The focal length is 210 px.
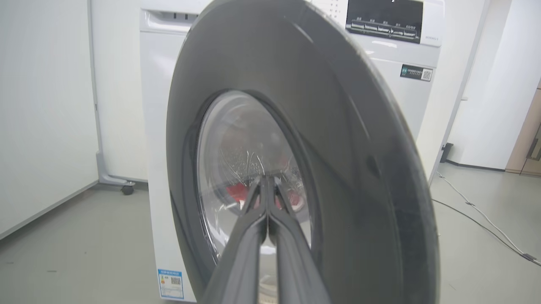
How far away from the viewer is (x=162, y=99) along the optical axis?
1.200ft

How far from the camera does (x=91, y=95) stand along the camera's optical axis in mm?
833

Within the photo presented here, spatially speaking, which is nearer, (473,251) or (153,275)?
(153,275)

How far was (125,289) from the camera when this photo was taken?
53.2 cm

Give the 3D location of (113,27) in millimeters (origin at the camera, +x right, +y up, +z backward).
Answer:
(-645, 495, -802)

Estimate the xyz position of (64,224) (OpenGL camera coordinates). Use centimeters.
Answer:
(-74.5, -27.0, -70.4)

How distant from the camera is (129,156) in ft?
3.014

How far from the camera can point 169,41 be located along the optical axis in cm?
34.3

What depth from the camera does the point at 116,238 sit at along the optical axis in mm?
690

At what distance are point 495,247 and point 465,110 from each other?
1.636 meters

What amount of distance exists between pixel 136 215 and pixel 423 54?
1.022m

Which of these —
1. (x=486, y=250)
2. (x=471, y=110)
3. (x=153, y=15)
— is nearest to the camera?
(x=153, y=15)

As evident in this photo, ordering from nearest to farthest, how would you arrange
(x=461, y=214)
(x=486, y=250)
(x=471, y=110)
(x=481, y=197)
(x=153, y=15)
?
(x=153, y=15) < (x=486, y=250) < (x=461, y=214) < (x=481, y=197) < (x=471, y=110)

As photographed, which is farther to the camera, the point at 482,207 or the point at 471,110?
the point at 471,110

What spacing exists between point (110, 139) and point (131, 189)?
253 mm

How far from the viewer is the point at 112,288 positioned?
531 millimetres

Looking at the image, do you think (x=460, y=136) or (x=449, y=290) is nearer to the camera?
(x=449, y=290)

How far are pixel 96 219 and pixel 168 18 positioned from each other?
809 mm

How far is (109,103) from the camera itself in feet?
2.773

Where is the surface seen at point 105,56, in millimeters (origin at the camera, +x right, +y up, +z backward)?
(-687, 382, -820)

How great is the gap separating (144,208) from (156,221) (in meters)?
0.523

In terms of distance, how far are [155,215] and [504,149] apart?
3.103 metres

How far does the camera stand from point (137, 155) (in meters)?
0.917
